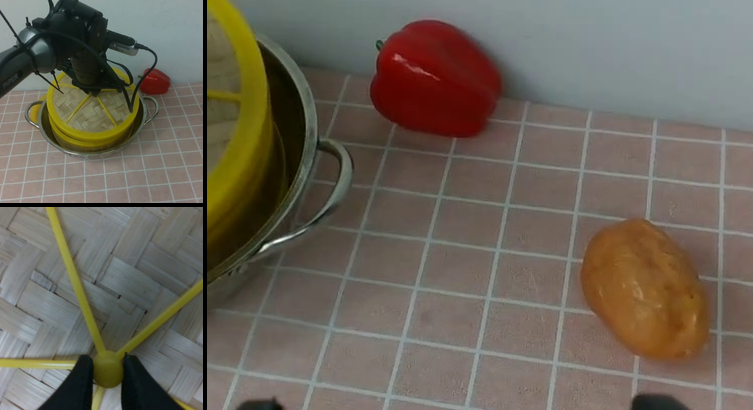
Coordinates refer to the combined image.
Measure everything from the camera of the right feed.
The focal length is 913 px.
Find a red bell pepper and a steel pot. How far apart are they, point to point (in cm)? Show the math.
Red bell pepper: pixel (434, 80), depth ≈ 63.9 cm
Steel pot: pixel (290, 109), depth ≈ 62.2 cm
Offset across the image ≈ 10.0 cm
Depth offset = 63.9 − 62.2 = 1.7 cm
Straight-line distance = √(offset across the image² + depth offset²) = √(10.0² + 1.7²) = 10.1 cm
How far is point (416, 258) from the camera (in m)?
0.619
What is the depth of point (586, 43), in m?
0.655
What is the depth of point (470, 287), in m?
0.602
